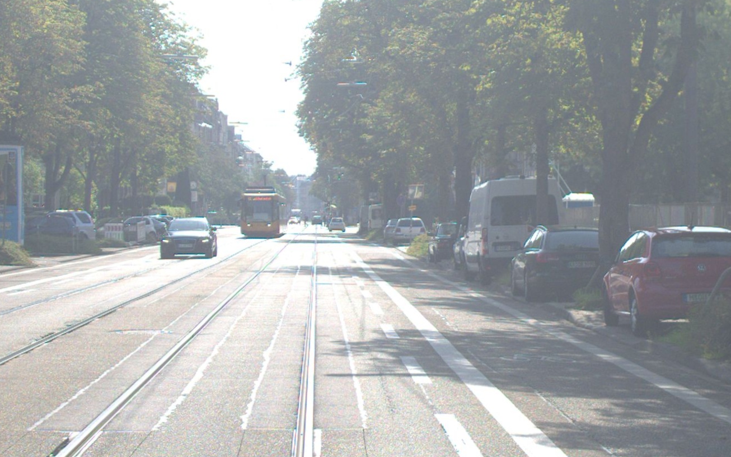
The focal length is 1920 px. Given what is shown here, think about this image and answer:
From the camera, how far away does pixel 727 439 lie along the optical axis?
13223mm

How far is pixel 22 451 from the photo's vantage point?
11.8m

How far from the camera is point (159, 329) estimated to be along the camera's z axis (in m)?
23.7

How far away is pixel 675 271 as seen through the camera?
25.0m

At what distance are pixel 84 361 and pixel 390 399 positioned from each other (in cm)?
450

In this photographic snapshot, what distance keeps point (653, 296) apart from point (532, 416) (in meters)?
10.9

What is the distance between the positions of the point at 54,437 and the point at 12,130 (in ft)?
189

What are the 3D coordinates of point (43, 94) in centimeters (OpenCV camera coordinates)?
(-1155, -479, 6885)

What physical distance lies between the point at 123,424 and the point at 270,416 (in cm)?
114

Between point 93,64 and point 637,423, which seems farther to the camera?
point 93,64

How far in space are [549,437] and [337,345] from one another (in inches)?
327

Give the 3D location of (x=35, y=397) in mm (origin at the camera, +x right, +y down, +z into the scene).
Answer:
(-2596, 1324, 15073)

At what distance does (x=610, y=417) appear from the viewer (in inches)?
570

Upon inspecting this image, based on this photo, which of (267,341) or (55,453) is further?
(267,341)

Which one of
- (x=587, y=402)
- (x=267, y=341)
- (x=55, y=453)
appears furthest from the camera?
(x=267, y=341)

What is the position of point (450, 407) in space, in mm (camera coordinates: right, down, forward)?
(653, 1365, 14764)

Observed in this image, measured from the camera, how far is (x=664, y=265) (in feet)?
80.8

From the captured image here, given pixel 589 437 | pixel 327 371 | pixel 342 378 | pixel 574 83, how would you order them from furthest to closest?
1. pixel 574 83
2. pixel 327 371
3. pixel 342 378
4. pixel 589 437

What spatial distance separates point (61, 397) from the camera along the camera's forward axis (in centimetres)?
1506

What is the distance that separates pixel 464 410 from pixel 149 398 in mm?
2552

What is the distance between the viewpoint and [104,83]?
74.6 metres

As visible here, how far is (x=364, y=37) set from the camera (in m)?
62.4

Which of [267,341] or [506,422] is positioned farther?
[267,341]
